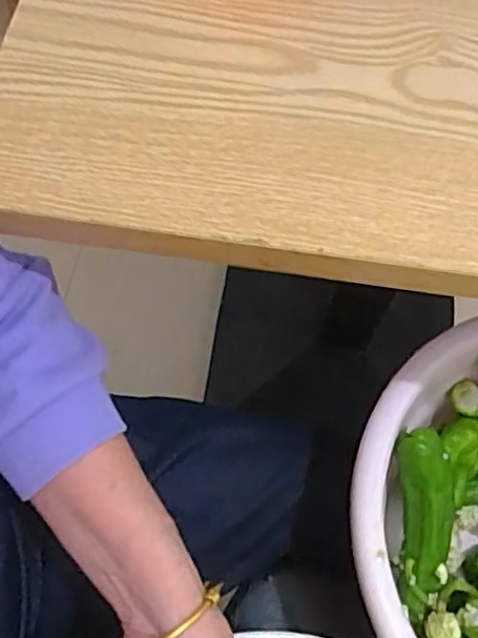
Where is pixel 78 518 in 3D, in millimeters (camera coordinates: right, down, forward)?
(-84, 105, 345)

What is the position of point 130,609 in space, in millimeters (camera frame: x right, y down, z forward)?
(-55, 149, 336)

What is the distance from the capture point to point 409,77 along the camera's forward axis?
0.36 metres

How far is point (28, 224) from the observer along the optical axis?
52.2cm

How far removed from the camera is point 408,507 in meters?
0.46

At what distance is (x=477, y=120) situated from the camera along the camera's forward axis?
352mm

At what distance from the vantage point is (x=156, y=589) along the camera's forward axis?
0.33 metres

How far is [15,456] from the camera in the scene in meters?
0.35

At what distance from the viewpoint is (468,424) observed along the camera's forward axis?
20.20 inches

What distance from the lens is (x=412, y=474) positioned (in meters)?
0.46

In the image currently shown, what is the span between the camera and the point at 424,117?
0.35 metres
